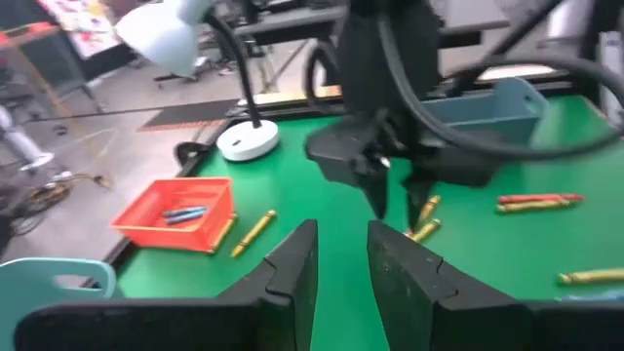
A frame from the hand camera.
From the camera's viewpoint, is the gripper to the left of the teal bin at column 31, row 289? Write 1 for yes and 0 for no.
0
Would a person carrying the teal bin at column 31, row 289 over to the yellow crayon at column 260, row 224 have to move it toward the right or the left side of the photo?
Right
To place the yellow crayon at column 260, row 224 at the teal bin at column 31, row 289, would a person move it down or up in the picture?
Down
